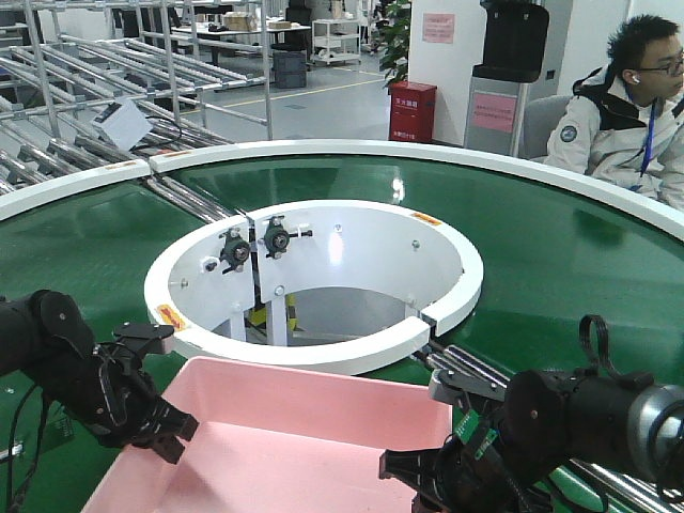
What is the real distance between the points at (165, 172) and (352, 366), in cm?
109.2
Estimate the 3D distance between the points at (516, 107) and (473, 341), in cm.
270.3
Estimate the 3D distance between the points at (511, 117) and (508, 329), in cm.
262.9
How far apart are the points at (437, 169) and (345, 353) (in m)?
1.03
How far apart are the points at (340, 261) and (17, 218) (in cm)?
78.7
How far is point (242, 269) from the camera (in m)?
1.22
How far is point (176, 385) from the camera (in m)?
0.62
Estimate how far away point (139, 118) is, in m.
1.97
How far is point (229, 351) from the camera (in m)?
0.77
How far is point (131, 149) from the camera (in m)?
1.97
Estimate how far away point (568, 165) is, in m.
1.93
